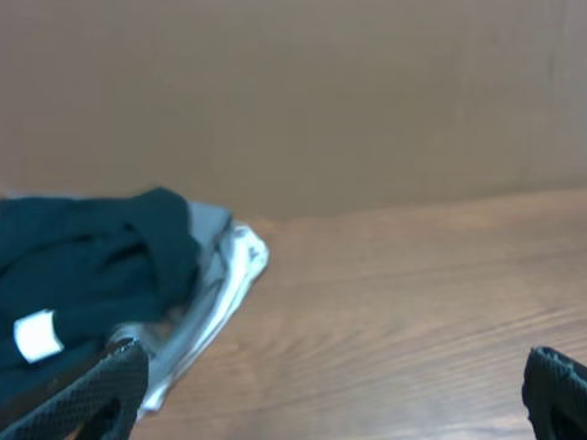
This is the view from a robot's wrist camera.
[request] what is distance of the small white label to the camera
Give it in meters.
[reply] 0.323m
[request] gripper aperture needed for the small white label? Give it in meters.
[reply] 0.032m
